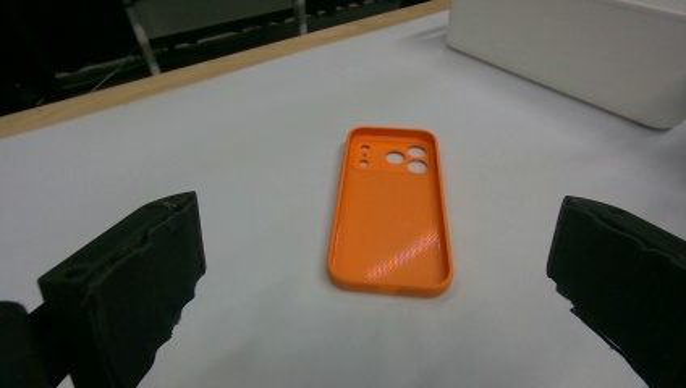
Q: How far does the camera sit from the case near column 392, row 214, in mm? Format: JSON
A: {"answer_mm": 248}
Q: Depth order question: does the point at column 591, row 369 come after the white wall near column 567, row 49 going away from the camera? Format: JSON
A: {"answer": false}
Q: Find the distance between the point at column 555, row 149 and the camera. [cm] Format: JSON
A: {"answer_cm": 30.3}
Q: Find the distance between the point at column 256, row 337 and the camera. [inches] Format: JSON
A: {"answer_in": 7.5}
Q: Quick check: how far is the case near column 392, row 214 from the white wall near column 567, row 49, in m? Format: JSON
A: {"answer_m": 0.261}
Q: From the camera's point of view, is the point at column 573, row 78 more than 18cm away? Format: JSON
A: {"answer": true}
